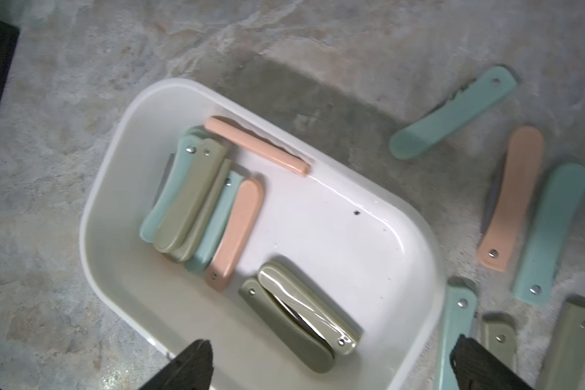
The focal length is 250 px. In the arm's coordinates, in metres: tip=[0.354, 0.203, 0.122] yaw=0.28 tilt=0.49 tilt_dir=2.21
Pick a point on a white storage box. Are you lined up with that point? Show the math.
White storage box: at (368, 254)
Spot straight below the gripper: (354, 273)
Offset right in the picture ≈ 0.011 m
Offset up in the picture ≈ 0.016 m
Picture right, in the arm's axes = (cos(yaw), sin(yaw)) = (cos(0.28), sin(0.28)) = (0.961, 0.276)
Picture up, in the arm's axes = (-sin(yaw), cos(yaw)) = (-0.276, 0.961)
Move = offset right × picture right + offset up × picture up = 0.011 × (0.961, 0.276) + 0.016 × (-0.276, 0.961) = (0.006, 0.018) m
New position = tip + move = (0.354, 0.203) + (0.006, 0.018) = (0.360, 0.221) m
Distance to move = √(0.006² + 0.018²) = 0.019 m
Lined up (within 0.02 m)? 0.019 < 0.02, so yes
